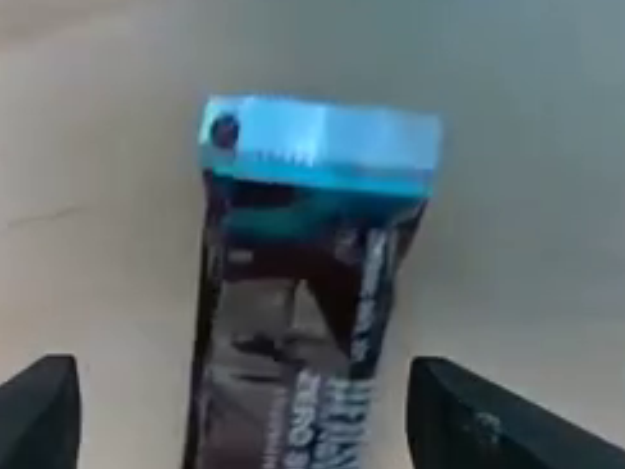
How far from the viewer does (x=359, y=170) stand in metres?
0.110

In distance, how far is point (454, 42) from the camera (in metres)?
0.119

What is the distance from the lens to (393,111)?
121 mm

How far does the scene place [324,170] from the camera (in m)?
0.110

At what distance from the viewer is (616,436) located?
0.455 ft

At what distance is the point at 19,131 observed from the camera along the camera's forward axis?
122 mm

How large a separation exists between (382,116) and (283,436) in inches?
1.98

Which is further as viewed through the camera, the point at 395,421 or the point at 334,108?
the point at 395,421

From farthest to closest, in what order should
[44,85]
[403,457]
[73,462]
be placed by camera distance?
1. [403,457]
2. [44,85]
3. [73,462]

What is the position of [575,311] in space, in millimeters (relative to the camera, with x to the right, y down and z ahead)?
(38, 12, 132)

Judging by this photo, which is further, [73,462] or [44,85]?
[44,85]

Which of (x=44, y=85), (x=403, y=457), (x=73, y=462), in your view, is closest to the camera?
(x=73, y=462)

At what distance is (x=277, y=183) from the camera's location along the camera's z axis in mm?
110

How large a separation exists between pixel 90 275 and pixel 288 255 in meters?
0.036

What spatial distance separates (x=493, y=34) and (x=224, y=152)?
40 millimetres

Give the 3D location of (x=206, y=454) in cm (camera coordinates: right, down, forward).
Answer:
(-1.7, 3.4, 12.8)

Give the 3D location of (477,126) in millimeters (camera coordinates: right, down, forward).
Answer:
(23, -15, 122)

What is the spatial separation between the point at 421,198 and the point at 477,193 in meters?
0.015

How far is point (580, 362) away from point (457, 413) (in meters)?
0.048

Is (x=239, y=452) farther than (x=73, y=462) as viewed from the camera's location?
Yes

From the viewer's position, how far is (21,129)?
0.121 m

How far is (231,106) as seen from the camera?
0.110m

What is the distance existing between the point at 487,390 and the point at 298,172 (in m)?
0.036
